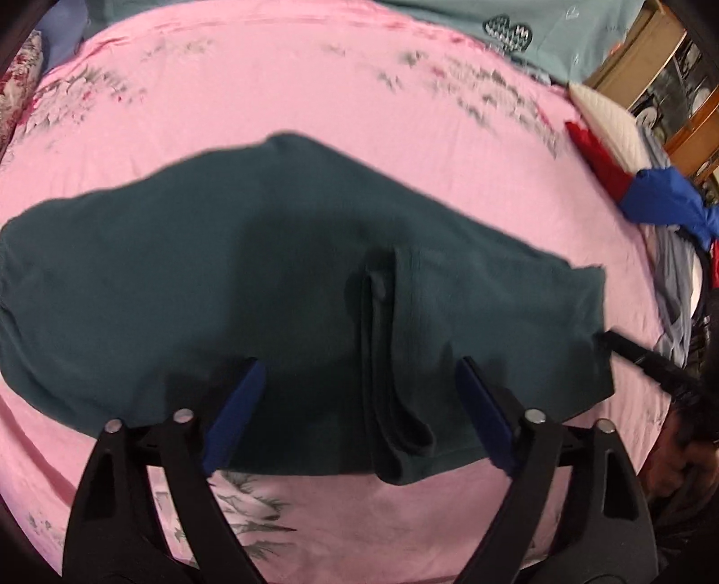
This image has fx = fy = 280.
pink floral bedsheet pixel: (x=342, y=112)
